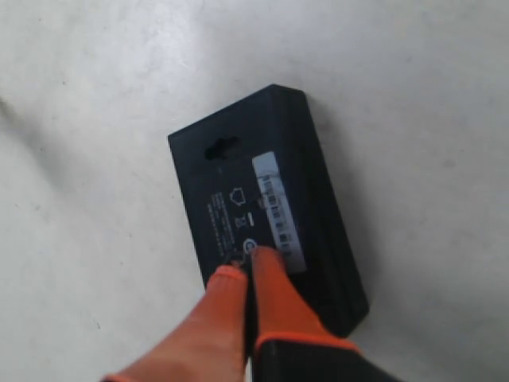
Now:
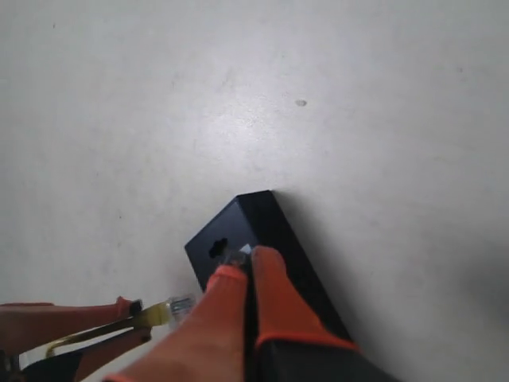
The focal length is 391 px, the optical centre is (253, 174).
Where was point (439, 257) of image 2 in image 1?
out of view
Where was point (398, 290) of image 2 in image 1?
[445, 248]
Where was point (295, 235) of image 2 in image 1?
[322, 157]
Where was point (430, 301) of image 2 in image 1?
[485, 268]
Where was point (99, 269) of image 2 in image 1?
[21, 142]
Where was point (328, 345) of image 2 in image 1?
on the gripper
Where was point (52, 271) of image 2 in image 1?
out of view
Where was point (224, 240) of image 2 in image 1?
[234, 140]
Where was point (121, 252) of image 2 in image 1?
[57, 128]
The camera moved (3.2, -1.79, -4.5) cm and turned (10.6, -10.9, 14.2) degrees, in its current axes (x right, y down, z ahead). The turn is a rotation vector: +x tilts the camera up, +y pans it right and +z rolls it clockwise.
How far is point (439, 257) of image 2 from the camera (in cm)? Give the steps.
In image 1: out of view, so can't triangulate
Estimated depth ≈ 13.6 cm
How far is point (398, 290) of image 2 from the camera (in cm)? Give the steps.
In image 1: (445, 248)
Lens distortion: small
Corrected for the turn = (445, 248) rotated by (-10.6, 10.9, -14.2) degrees = (585, 271)
Disparity in x = 585 - 398 = 187 px
Pixels from centre = 585 - 253 = 332 px
Depth = (focal length · move right - pixels from centre · move ahead) / disparity = (391 · 3.2 - 332 · (-4.5)) / 187 = (1251.2 - (-1494)) / 187 = 2745.2 / 187 = 14.7 cm
